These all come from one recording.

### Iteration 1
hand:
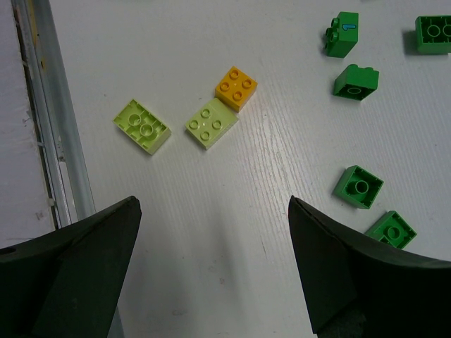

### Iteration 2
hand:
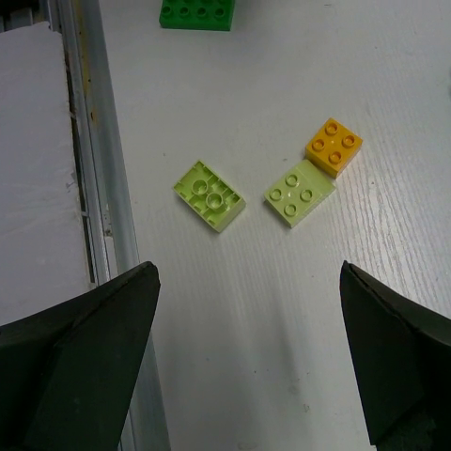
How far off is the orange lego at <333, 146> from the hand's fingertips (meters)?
0.16

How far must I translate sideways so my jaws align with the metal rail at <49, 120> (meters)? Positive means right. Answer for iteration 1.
-0.19

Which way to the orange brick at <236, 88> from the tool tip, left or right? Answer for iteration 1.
right

